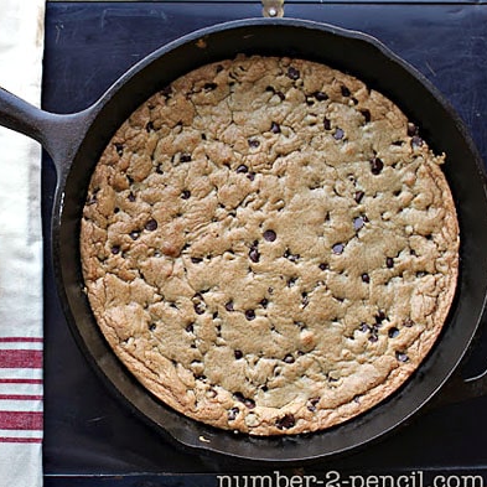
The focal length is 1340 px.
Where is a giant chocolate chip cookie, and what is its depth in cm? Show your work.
Location: (270, 245)
Endpoints: (129, 119), (408, 376)
Span in pixels = sqrt((408 - 129)^2 + (376 - 119)^2) = 379 px
True span ≈ 25.6 cm
Depth = focal length * true span / span in pixels = 1340 * 25.6 / 379 = 90.5 cm
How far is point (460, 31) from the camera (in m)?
0.960
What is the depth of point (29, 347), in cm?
93.6
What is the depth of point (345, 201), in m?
0.905
